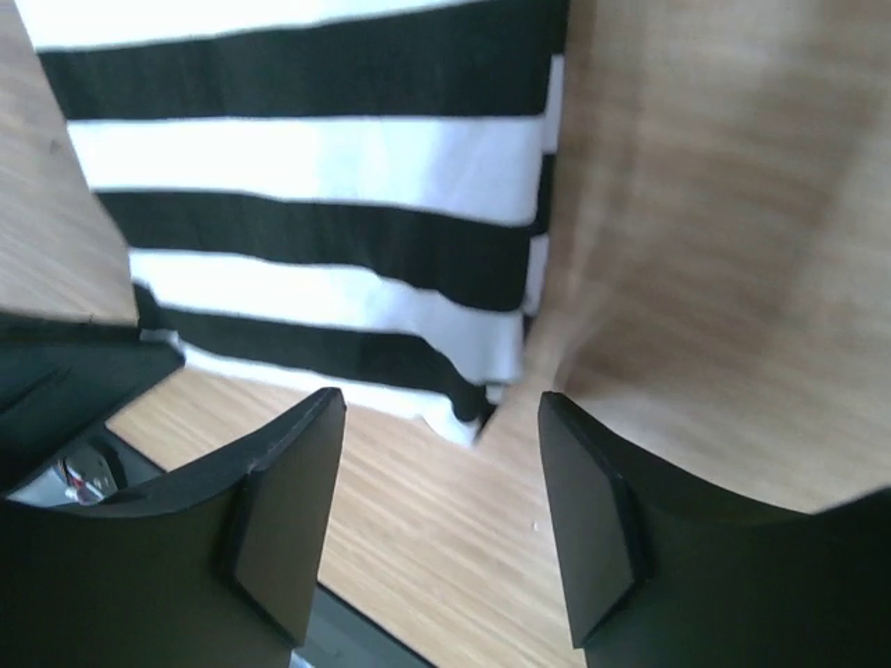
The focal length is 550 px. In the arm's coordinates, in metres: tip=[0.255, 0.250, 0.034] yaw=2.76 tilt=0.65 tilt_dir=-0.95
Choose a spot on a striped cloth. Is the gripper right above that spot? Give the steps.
Striped cloth: at (320, 173)
Spot straight below the gripper: (448, 389)
Gap right in the picture ≈ -0.037 m
Gap up in the picture ≈ 0.055 m
Picture right, in the arm's axes = (cos(yaw), sin(yaw)) = (cos(2.76), sin(2.76)) = (-0.928, 0.372)
Picture up, in the arm's axes = (-sin(yaw), cos(yaw)) = (-0.372, -0.928)
Move = gap right · picture right + gap up · picture up = -0.037 · (-0.928, 0.372) + 0.055 · (-0.372, -0.928) = (0.014, -0.065) m
New position = tip + move = (0.255, 0.250) + (0.014, -0.065) = (0.269, 0.185) m
Length of the move = √(0.014² + (-0.065)²) = 0.066 m
Lined up (within 0.02 m)? 0.066 ≥ 0.02, so no
